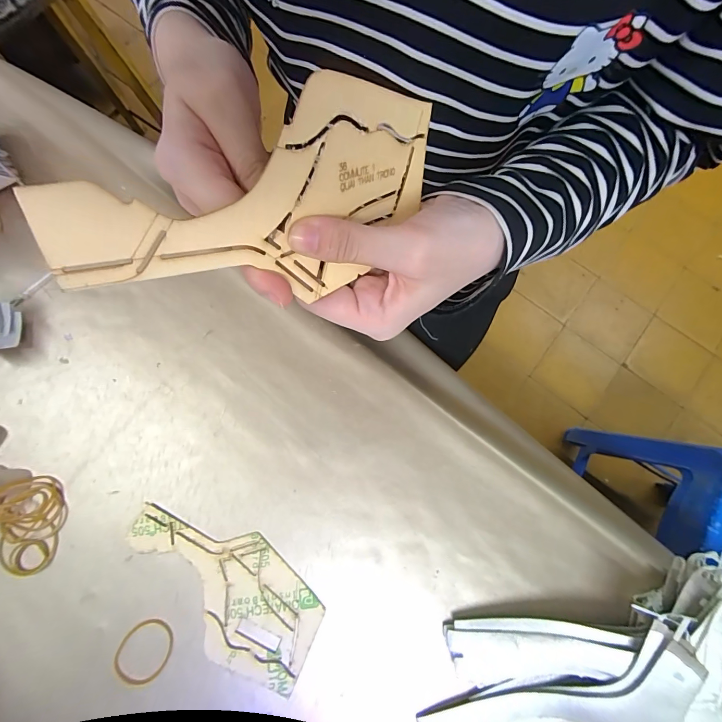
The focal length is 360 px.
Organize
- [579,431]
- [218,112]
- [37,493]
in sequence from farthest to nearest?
[579,431], [37,493], [218,112]

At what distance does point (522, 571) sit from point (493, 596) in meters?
0.030

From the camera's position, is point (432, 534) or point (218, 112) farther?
point (432, 534)

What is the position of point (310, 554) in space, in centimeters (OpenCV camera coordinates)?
(-4.0, 15.5, 29.0)

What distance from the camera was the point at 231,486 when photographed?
11.82 inches

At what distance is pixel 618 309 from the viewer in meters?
1.123

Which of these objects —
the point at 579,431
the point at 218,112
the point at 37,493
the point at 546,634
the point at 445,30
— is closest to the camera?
the point at 218,112

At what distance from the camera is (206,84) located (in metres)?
0.156

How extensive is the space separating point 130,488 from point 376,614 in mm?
223

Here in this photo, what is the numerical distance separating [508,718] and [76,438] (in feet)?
1.319

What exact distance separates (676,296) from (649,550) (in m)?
1.068

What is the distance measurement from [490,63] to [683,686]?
0.412 metres

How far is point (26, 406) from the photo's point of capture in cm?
30.9

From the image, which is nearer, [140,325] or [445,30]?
[445,30]

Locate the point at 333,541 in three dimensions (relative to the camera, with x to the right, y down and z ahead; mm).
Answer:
(-22, 146, 293)

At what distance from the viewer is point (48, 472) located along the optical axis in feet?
0.980

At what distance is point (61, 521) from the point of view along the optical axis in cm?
29.1

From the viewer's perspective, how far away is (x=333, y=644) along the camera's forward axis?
0.277m

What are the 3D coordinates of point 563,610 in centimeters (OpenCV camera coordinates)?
(15.7, 19.3, 28.1)

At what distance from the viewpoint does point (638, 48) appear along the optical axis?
200 mm

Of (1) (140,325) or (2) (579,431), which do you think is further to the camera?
(2) (579,431)

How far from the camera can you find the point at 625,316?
3.613 ft

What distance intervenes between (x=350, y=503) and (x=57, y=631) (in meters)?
0.237
